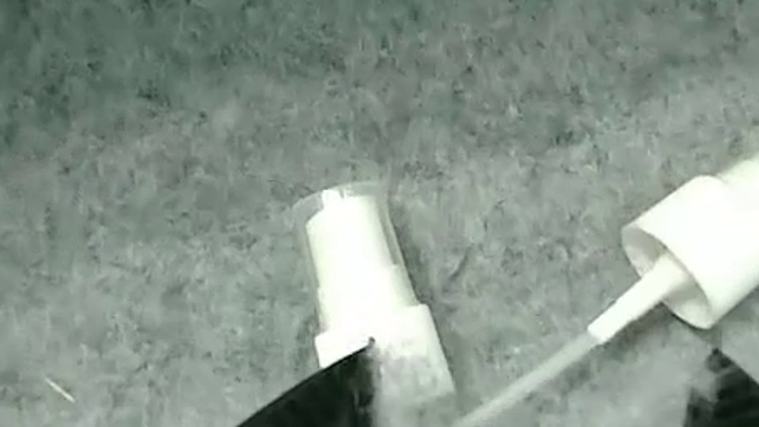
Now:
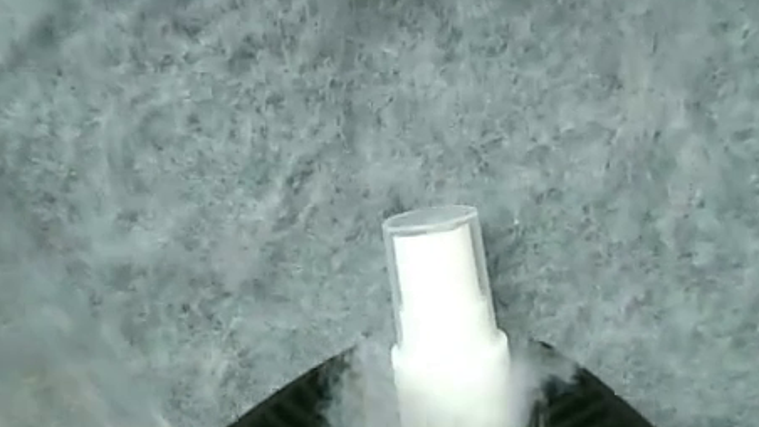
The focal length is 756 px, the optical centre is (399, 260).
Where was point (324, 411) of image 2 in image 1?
moved
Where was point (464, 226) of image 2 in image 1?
moved
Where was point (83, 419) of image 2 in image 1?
out of view
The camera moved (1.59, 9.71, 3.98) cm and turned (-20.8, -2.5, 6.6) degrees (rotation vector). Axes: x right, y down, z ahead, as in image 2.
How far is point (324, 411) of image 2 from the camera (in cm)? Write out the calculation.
In image 1: it moved, so can't triangulate
Estimated depth ≈ 11.7 cm
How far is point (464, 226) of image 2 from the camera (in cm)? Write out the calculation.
In image 1: it moved, so can't triangulate
Estimated depth ≈ 13.0 cm
